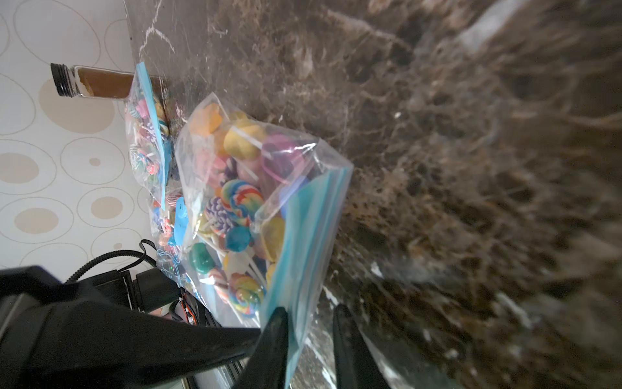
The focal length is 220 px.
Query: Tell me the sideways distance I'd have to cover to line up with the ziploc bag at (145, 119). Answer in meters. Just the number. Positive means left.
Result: 0.208
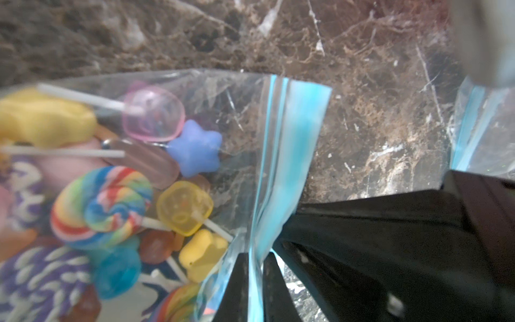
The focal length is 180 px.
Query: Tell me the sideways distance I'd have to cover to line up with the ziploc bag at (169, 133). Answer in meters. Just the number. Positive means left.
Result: 0.036
